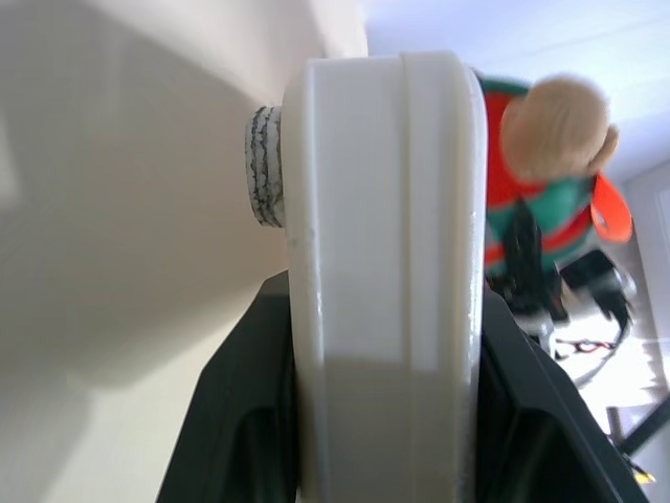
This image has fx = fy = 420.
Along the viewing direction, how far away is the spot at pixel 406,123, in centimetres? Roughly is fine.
Roughly 6 cm
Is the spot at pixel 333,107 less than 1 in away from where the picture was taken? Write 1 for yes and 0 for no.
0
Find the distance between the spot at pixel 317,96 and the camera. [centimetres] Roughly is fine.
Roughly 6 cm
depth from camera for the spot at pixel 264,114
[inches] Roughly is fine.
Roughly 3 in
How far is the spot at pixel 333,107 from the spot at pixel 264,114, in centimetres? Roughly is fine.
Roughly 2 cm
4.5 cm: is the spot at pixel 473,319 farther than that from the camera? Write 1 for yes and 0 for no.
1
